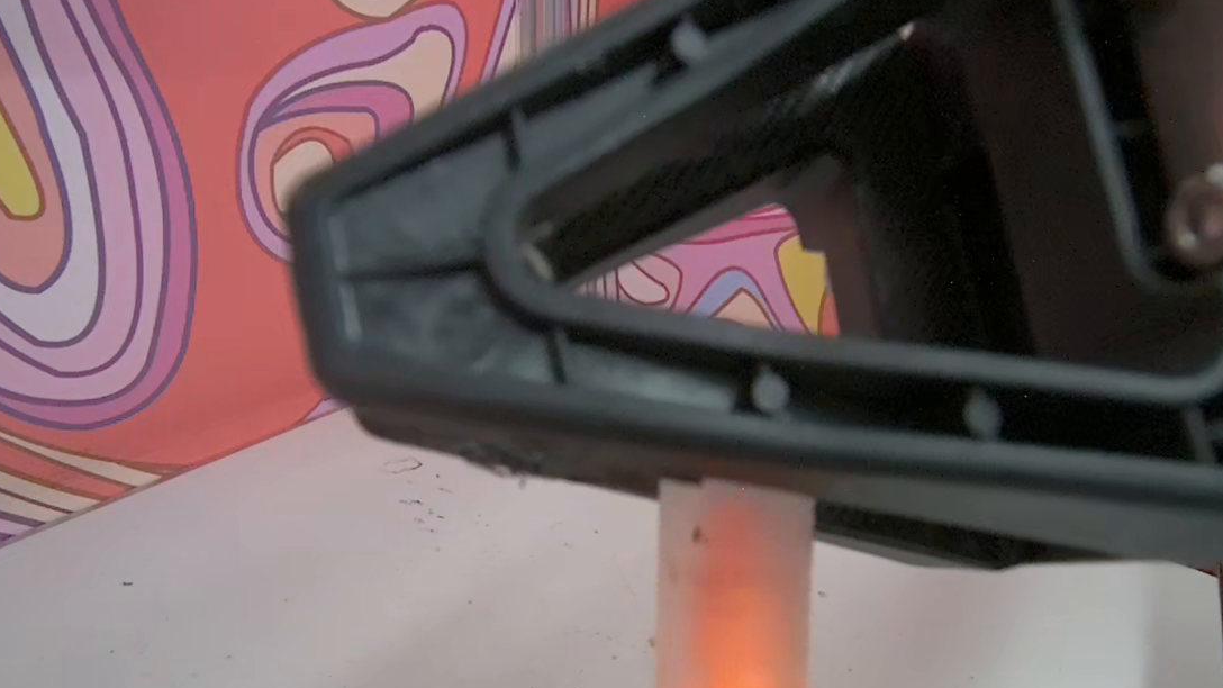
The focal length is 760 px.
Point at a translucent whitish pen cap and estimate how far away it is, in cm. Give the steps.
Position in the image: (758, 641)
Edges: (656, 642), (807, 646)
Size in the image = √((807 − 656)² + (646 − 642)²) = 151 px
Physical size ≈ 1.5 cm
Distance from the camera = focal length × physical size ÷ size in the image = 760 × 1.5 ÷ 151 = 7.5 cm
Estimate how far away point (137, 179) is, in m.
0.528
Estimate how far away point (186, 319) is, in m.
0.578
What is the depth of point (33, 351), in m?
0.502
